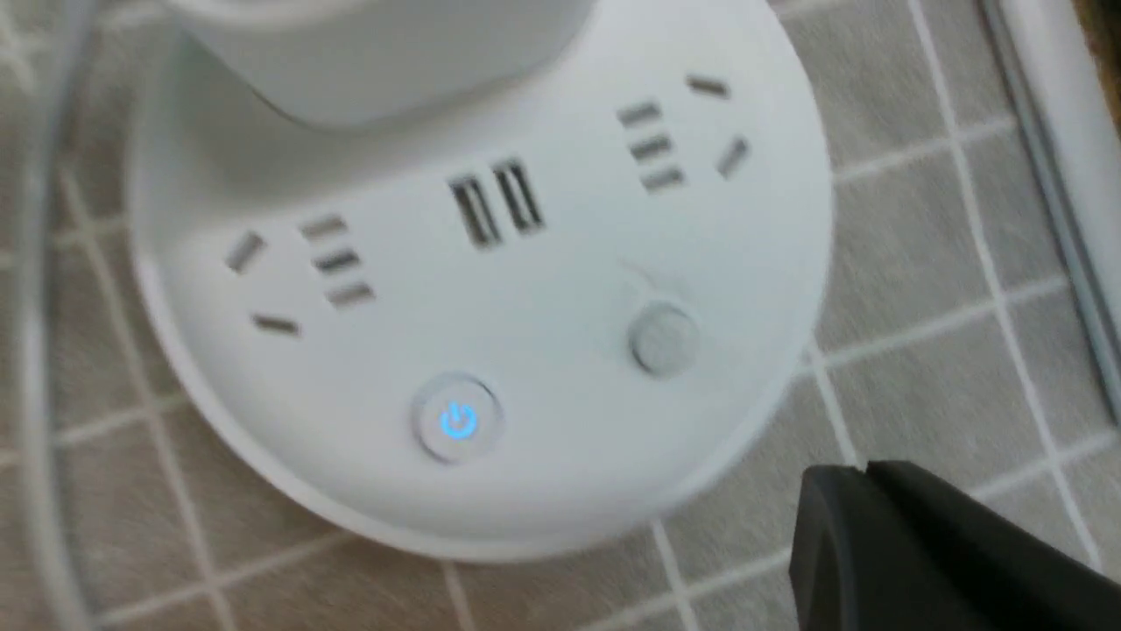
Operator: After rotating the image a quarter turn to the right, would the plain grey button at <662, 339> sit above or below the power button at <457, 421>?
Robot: below
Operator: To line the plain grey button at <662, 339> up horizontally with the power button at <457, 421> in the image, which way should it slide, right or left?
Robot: left
